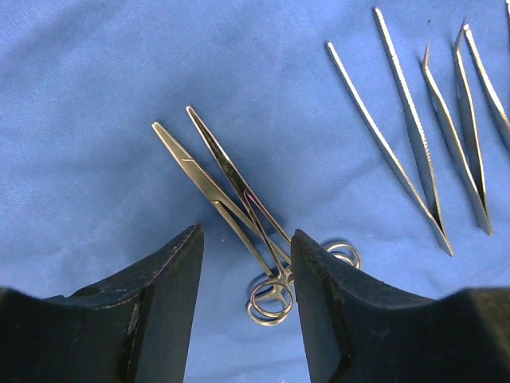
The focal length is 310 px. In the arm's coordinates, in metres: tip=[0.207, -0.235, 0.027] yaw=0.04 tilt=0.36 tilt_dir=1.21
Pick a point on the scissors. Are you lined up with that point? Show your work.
Scissors: at (275, 287)
Where the gripper would land: (243, 226)
Error right in the image: about 0.017 m
Error up in the image: about -0.046 m
Image right, in the arm's axes = (cos(yaw), sin(yaw)) = (cos(0.04), sin(0.04)) = (0.999, 0.040)
Image up, in the arm's axes = (-sin(yaw), cos(yaw)) = (-0.040, 0.999)
Move = error right * image right + error up * image up = 0.017 * (0.999, 0.040) + (-0.046) * (-0.040, 0.999) = (0.019, -0.045) m
New position = tip + move = (0.207, -0.235) + (0.019, -0.045) = (0.226, -0.280) m
Distance to move = sqrt(0.019^2 + (-0.045)^2) = 0.049 m
Lined up (within 0.02 m)? 0.049 >= 0.02, so no
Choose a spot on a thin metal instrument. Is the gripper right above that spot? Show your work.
Thin metal instrument: at (468, 165)
Where the gripper would land: (243, 226)
Error right in the image: about 0.104 m
Error up in the image: about 0.030 m
Image right, in the arm's axes = (cos(yaw), sin(yaw)) = (cos(0.04), sin(0.04)) = (0.999, 0.040)
Image up, in the arm's axes = (-sin(yaw), cos(yaw)) = (-0.040, 0.999)
Move = error right * image right + error up * image up = 0.104 * (0.999, 0.040) + 0.030 * (-0.040, 0.999) = (0.103, 0.034) m
New position = tip + move = (0.207, -0.235) + (0.103, 0.034) = (0.310, -0.201) m
Distance to move = sqrt(0.103^2 + 0.034^2) = 0.108 m
Lined up (within 0.02 m)? 0.108 >= 0.02, so no
